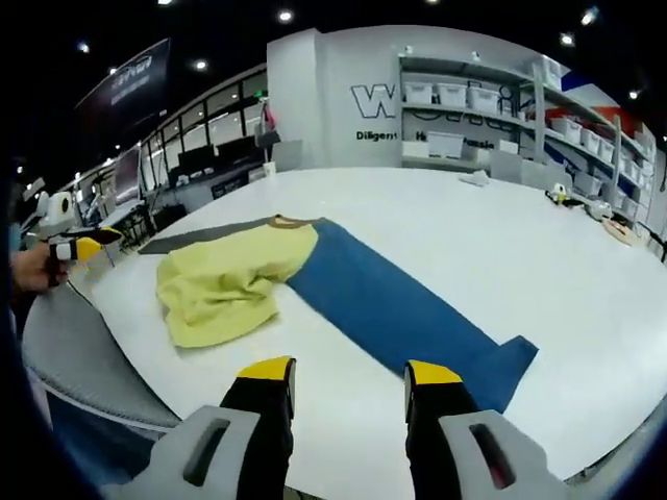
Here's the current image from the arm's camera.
Question: How far from the camera would you say pixel (389,149) is? Use feet.
Answer: 8.1

Question: How far from the camera would you say pixel (341,373) is? Use feet.
Answer: 0.6

Question: How far from the camera would you say pixel (411,123) is? Use feet.
Answer: 7.3

Question: How far from the camera would you say pixel (410,131) is? Use feet.
Answer: 7.5

Question: How far from the camera would you say pixel (219,136) is? Use feet.
Answer: 11.1

Question: How far from the camera would you say pixel (416,138) is? Use feet.
Answer: 7.5

Question: In this picture, how far from the camera is pixel (452,193)? Use feet.
Answer: 2.1

Question: What's the length of the vector from pixel (219,136) to pixel (389,149)? Use feet.
Answer: 11.1

